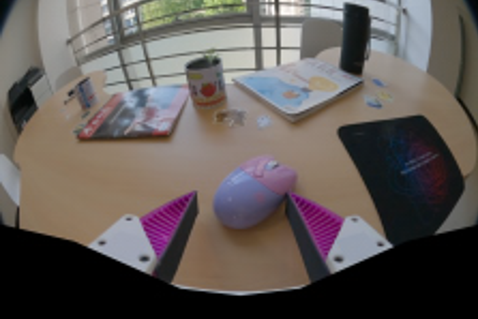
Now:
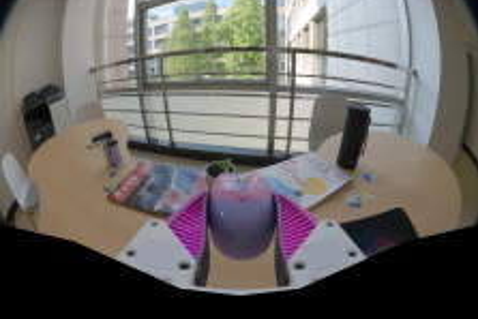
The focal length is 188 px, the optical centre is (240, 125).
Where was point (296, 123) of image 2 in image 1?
[285, 52]
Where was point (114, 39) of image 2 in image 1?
[88, 8]
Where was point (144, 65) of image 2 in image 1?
[119, 19]
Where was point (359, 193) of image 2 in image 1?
[375, 95]
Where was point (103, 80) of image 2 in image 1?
[81, 46]
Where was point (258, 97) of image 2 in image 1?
[241, 28]
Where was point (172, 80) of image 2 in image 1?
[149, 26]
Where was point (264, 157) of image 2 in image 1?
hidden
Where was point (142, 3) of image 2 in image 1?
out of view
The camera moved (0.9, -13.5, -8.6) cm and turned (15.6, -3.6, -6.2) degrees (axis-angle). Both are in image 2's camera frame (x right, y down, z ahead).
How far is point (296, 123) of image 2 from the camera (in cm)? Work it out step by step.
Same point in image 1: (285, 52)
Lens distortion: too large to triangulate
Estimated depth ≈ 171.9 cm
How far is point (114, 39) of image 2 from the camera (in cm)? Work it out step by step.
Same point in image 1: (88, 8)
Lens distortion: too large to triangulate
Estimated depth ≈ 217.5 cm
